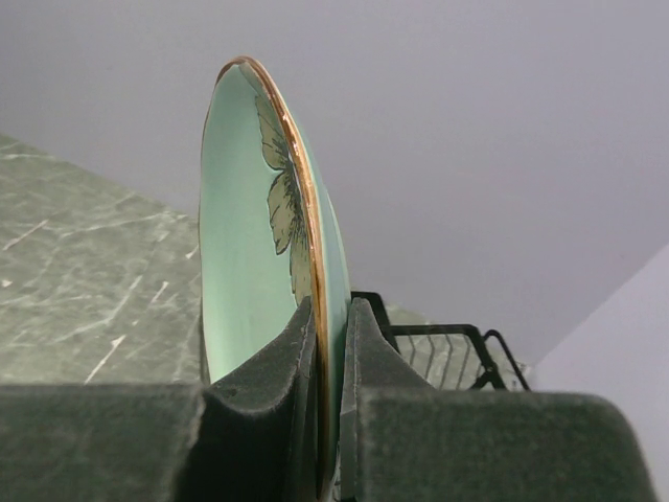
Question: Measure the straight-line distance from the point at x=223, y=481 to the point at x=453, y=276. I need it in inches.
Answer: 30 inches

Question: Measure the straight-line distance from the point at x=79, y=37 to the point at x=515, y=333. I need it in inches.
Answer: 34 inches

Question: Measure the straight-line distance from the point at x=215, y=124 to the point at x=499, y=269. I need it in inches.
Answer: 24 inches

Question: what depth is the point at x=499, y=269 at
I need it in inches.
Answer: 29 inches

